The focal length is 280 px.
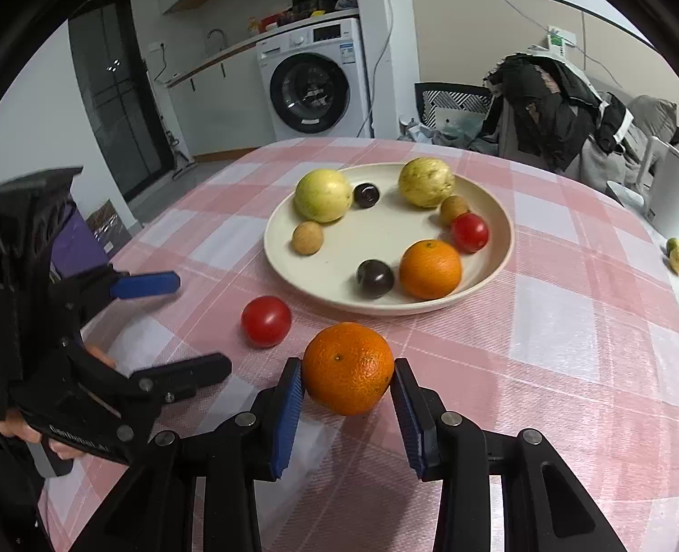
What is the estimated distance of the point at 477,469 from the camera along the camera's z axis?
49mm

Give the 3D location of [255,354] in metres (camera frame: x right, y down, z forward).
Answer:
(-0.046, 0.042, 0.141)

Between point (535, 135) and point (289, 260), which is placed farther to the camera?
point (535, 135)

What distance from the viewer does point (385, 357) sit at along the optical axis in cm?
10.2

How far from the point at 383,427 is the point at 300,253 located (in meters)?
0.125

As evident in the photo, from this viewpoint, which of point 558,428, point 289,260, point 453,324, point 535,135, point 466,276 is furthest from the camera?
point 535,135

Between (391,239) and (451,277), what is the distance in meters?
0.066

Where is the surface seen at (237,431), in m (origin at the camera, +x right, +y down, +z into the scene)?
(-0.030, 0.044, 0.066)

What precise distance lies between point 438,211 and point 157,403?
0.227 metres

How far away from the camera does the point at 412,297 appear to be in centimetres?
15.3

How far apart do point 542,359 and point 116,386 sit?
0.664 ft

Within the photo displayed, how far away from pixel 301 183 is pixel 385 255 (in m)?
0.085

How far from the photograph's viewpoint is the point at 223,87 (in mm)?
1272

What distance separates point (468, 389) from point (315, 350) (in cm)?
7.4

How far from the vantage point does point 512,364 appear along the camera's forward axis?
114mm

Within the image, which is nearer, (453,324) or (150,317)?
(453,324)

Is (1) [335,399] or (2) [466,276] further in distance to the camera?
(2) [466,276]

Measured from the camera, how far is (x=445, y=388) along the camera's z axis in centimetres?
11.3

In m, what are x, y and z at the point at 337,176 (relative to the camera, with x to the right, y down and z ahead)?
(-0.002, -0.076, 0.201)

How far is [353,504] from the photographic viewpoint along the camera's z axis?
0.082 m

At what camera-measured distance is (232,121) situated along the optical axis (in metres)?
1.450

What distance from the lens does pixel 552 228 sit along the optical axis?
0.615ft

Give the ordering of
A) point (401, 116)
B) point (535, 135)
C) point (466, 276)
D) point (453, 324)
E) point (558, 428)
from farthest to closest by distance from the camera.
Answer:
1. point (401, 116)
2. point (535, 135)
3. point (466, 276)
4. point (453, 324)
5. point (558, 428)
